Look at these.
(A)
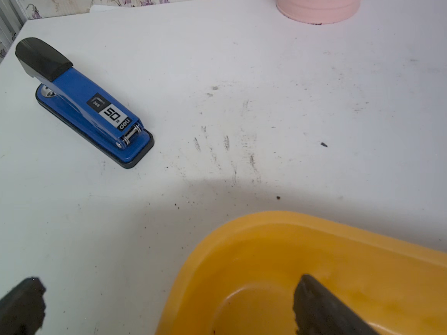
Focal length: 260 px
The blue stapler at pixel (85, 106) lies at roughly 18.3 centimeters from the camera.
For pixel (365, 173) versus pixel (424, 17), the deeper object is pixel (424, 17).
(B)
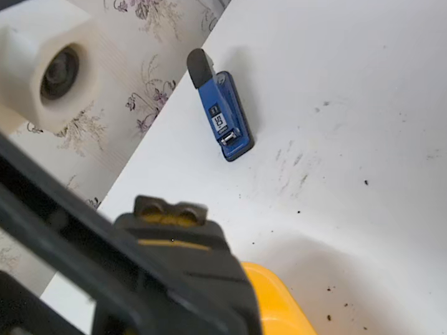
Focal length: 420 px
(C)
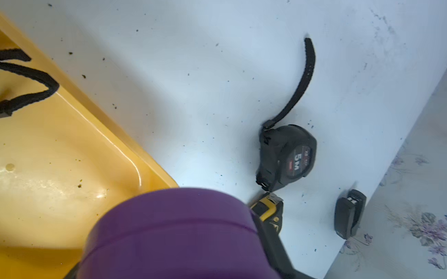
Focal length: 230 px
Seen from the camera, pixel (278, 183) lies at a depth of 30.2 centimeters.
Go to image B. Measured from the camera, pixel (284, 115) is 47.9 centimeters away.
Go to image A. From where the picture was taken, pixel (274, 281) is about 17.2 centimeters away.
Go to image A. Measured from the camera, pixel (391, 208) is 20.2 centimeters away.
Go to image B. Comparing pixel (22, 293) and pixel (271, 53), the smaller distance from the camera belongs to pixel (22, 293).
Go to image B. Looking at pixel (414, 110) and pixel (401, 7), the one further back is pixel (401, 7).
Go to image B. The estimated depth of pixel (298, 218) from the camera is 38.9 centimeters.
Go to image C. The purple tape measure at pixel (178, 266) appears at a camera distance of 5.9 centimeters.
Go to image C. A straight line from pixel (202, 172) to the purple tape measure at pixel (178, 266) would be 21.2 centimeters long.
